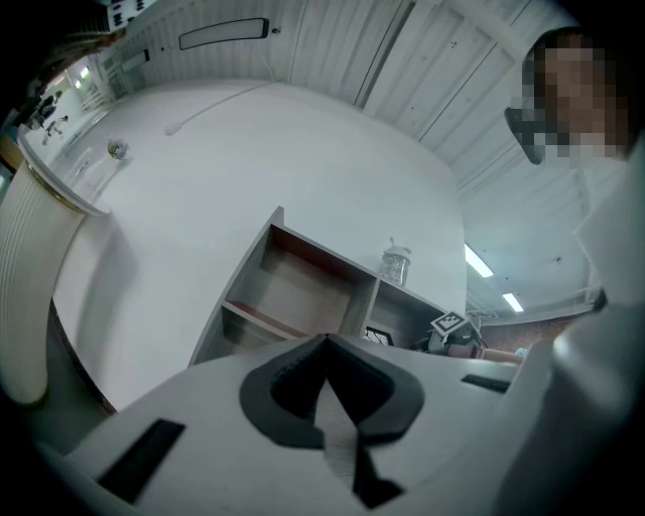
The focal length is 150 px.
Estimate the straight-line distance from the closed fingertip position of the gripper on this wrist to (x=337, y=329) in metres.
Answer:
0.36

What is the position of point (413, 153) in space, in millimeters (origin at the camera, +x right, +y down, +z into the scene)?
(728, -828, 959)

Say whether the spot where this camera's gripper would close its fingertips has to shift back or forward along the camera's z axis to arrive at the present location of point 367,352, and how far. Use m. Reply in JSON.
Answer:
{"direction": "back", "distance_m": 0.033}

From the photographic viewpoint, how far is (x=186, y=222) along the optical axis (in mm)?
420

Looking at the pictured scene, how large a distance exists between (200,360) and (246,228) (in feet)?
1.29

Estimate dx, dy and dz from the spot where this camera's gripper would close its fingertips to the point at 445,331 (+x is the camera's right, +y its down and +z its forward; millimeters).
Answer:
(239, 93, 126)

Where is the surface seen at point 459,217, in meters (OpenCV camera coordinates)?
(0.969, -0.287, 0.840)

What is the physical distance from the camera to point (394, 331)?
0.48m

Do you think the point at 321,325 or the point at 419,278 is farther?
the point at 419,278

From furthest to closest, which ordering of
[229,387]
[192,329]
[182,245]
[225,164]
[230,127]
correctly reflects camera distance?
1. [230,127]
2. [225,164]
3. [182,245]
4. [192,329]
5. [229,387]

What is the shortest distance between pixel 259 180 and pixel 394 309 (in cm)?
70.8

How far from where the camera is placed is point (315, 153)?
66.1cm

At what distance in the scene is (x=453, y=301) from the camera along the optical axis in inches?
23.09

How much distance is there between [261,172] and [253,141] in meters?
0.25

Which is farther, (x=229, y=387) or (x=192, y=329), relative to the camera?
(x=192, y=329)

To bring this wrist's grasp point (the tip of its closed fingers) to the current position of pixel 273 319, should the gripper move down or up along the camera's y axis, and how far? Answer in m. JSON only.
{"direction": "down", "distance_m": 0.117}

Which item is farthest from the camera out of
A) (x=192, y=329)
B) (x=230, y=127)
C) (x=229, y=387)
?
(x=230, y=127)

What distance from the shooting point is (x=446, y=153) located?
1.07 m

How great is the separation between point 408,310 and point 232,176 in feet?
2.79

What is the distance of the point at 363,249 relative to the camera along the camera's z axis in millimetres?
547

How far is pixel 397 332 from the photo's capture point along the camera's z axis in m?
0.48

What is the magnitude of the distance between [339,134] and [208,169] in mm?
752

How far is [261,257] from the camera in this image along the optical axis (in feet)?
1.31

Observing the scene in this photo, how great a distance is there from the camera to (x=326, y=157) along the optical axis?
669 mm

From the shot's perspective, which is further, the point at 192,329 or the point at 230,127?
the point at 230,127

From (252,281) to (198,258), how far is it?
0.20m

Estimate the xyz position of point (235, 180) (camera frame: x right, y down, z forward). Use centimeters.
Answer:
(-33.9, -30.2, 51.3)
